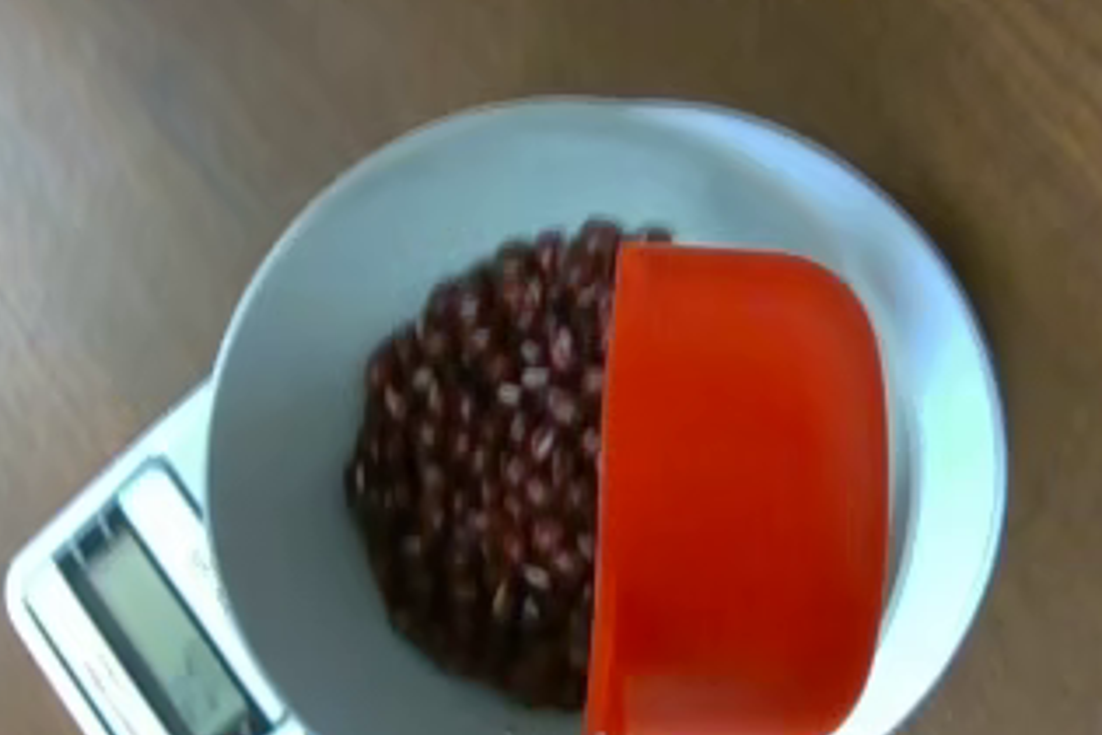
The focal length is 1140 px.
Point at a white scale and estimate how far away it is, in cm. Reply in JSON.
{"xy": [145, 638], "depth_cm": 26.8}
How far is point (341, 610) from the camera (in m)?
0.215
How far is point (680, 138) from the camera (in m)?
0.188
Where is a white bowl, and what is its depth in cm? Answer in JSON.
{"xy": [299, 302], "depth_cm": 20.5}
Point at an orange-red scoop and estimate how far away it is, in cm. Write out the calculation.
Pixel: (739, 498)
Opposite edges: (596, 568), (886, 584)
Size in pixels = √((886 - 596)² + (584 - 568)²) = 290 px
Real size ≈ 2.6 cm
Depth = focal length × real size / size in pixels = 1140 × 2.6 / 290 = 10.2 cm
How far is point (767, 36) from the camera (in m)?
0.269
